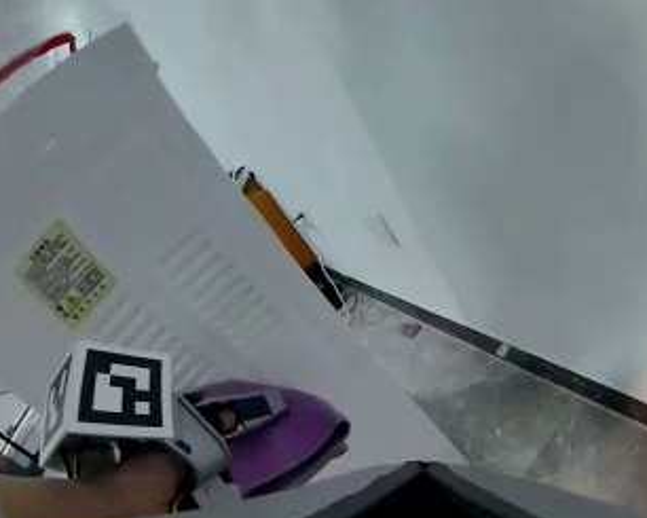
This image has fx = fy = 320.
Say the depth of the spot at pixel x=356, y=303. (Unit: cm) The scene depth at the spot at pixel x=356, y=303 is 130 centimeters.
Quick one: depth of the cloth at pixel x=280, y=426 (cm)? The depth of the cloth at pixel x=280, y=426 is 27 centimeters.
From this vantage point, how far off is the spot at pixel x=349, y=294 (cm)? Looking through the camera, the spot at pixel x=349, y=294 is about 138 centimeters away.
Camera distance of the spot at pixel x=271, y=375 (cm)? As far as I can tell, the spot at pixel x=271, y=375 is 33 centimeters from the camera.
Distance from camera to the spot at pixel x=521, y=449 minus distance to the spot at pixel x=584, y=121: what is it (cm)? The spot at pixel x=521, y=449 is more remote from the camera than the spot at pixel x=584, y=121 by 28 centimeters.
